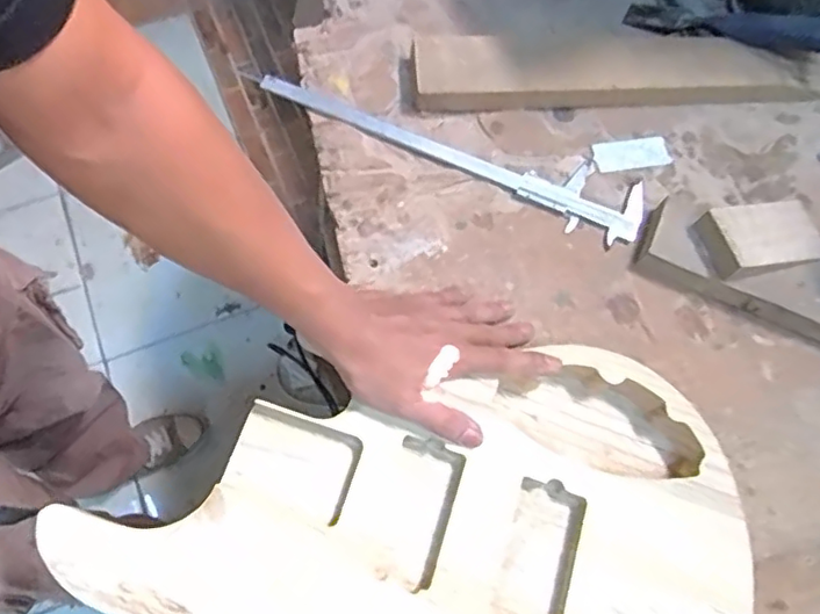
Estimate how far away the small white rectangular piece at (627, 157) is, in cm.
65.6
